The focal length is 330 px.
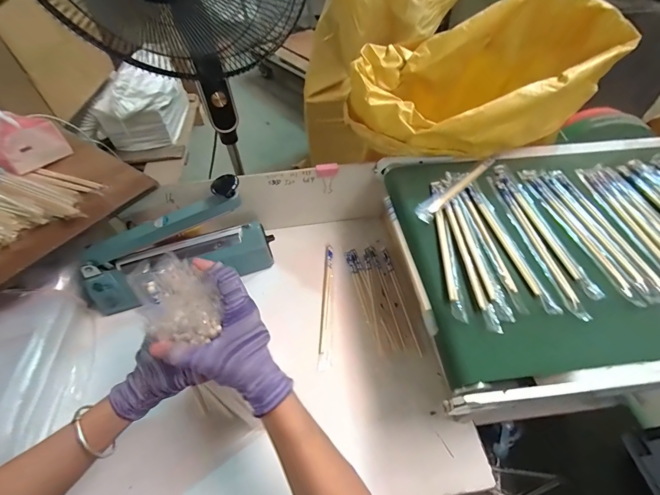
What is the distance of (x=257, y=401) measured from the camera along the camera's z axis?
311mm

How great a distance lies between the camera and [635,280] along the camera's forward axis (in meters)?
0.428

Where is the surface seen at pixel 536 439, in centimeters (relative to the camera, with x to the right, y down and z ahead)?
(51.8, 48.3, 81.7)

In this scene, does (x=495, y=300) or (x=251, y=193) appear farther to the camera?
(x=251, y=193)

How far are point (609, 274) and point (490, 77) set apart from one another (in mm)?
510

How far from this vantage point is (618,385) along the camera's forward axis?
354 mm

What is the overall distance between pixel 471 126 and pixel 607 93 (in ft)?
4.377

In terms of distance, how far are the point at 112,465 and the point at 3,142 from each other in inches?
21.17

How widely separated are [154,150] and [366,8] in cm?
103.1

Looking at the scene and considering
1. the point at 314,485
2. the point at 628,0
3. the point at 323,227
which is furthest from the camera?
the point at 628,0

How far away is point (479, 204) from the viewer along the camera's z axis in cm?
52.2

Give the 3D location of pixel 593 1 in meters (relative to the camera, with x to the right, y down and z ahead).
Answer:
(0.444, -0.414, 0.547)

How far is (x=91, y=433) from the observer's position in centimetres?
33.0

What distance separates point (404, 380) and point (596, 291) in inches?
11.36

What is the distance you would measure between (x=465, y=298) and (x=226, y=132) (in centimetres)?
62.6

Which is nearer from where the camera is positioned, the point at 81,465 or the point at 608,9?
the point at 81,465

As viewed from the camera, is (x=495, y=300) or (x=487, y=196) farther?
(x=487, y=196)

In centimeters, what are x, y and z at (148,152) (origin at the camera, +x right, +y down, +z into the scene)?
(-80.4, -42.0, 144.9)

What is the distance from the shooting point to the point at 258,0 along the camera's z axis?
0.453 m

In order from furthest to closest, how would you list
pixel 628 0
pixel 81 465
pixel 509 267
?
pixel 628 0 → pixel 509 267 → pixel 81 465

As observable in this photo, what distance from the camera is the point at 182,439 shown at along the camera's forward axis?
46.2 cm

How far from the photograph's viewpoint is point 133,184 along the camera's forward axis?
56.3 centimetres

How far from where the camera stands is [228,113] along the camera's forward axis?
27.72 inches
